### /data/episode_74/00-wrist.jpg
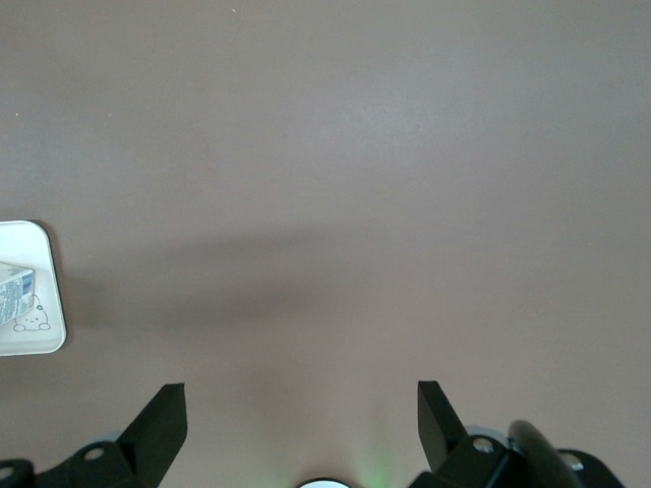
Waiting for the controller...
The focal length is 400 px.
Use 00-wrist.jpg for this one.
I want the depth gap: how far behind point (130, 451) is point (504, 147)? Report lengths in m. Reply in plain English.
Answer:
Subtracting the depth of point (130, 451) from that of point (504, 147) gives 0.479 m.
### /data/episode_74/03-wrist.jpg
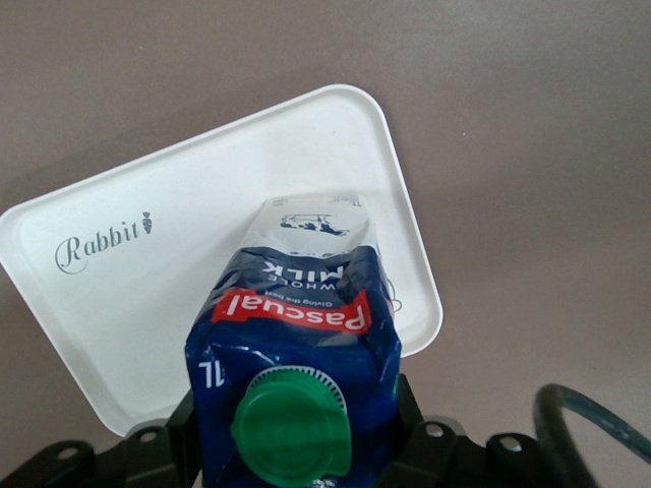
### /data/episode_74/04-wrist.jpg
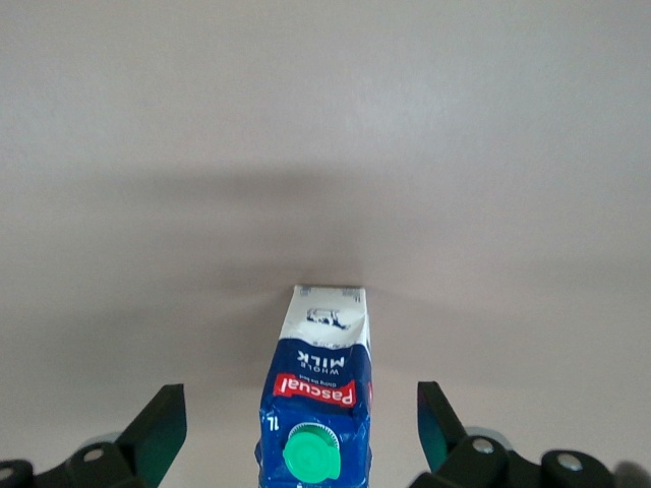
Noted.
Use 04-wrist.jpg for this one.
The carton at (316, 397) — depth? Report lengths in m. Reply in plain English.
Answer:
The distance from the camera to the carton at (316, 397) comes out to 0.242 m.
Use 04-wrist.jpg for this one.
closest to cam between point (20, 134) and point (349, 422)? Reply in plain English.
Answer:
Looking at point (20, 134) and point (349, 422), the camera sits closer to point (349, 422).
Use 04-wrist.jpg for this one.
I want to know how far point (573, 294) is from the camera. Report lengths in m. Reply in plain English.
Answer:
Point (573, 294) has a depth from the camera of 0.411 m.
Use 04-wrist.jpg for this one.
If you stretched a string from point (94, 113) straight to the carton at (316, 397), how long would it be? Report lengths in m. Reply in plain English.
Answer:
The distance separating point (94, 113) and the carton at (316, 397) is roughly 0.339 m.
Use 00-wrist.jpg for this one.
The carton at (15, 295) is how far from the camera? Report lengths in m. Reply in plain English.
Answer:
The z-distance from the camera to the carton at (15, 295) is 0.589 m.
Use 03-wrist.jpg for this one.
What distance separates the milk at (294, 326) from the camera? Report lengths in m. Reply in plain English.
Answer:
The milk at (294, 326) has a depth from the camera of 0.121 m.
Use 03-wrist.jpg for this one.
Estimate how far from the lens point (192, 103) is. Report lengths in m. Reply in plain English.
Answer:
Point (192, 103) lies at roughly 0.278 m from the camera.
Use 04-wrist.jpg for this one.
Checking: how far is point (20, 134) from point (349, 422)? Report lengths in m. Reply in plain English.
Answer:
The direct distance between point (20, 134) and point (349, 422) works out to 0.410 m.
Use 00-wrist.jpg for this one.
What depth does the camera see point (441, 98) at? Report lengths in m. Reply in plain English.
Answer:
The distance between the lens and point (441, 98) is 0.578 m.
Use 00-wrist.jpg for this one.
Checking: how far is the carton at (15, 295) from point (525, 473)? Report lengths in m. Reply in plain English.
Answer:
The Euclidean distance from the carton at (15, 295) to point (525, 473) measures 0.716 m.
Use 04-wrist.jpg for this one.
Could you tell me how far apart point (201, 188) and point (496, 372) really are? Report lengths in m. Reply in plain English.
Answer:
The straight-line distance between point (201, 188) and point (496, 372) is 0.374 m.
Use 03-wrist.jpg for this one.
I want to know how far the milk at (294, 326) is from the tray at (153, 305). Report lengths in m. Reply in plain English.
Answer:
Measured point to point, the milk at (294, 326) and the tray at (153, 305) are 0.232 m apart.
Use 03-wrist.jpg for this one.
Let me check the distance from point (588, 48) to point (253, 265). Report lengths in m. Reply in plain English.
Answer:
distance from point (588, 48) to point (253, 265) is roughly 0.283 m
